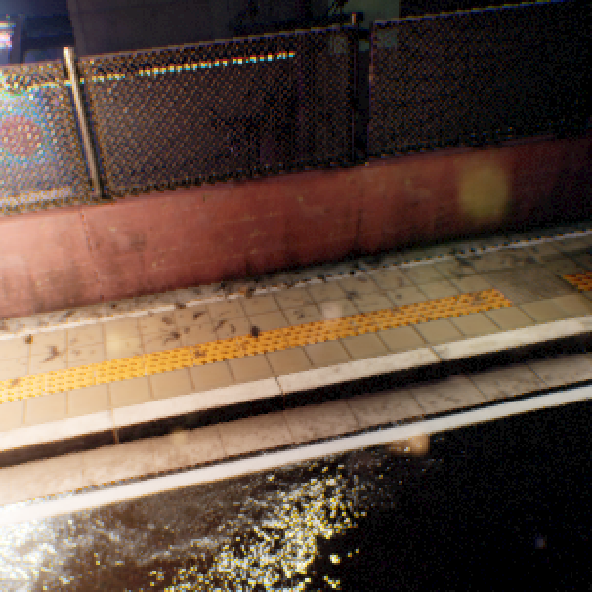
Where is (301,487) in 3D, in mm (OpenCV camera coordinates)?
(39, 1399, 4381)

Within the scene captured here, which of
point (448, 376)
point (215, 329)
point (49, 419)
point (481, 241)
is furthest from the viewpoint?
point (481, 241)

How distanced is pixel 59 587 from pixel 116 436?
1.31 metres

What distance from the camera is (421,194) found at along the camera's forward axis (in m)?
6.85

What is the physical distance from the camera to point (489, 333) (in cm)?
570

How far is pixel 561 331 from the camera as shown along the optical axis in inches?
224

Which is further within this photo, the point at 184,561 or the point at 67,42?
the point at 67,42

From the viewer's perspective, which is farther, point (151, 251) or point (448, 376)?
point (151, 251)

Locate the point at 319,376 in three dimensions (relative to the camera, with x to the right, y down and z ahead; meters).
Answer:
(0.18, 0.70, 5.20)

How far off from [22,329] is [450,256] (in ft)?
14.8

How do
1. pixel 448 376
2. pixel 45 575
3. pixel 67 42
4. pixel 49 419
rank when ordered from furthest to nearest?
pixel 67 42 > pixel 448 376 > pixel 49 419 > pixel 45 575

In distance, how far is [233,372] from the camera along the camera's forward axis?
208 inches

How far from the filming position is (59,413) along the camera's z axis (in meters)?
4.84

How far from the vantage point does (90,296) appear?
6.24m

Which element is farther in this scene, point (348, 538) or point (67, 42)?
point (67, 42)

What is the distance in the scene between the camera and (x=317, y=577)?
3.71 metres

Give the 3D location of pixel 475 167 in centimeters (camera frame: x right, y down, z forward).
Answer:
(183, -126, 690)

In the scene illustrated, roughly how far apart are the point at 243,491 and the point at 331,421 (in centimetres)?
100

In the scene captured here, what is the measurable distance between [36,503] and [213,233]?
3.14m

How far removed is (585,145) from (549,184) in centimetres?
49

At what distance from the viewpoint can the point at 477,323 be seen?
5847 mm

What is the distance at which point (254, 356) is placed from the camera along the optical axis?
5.48 meters

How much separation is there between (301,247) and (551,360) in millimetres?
2652
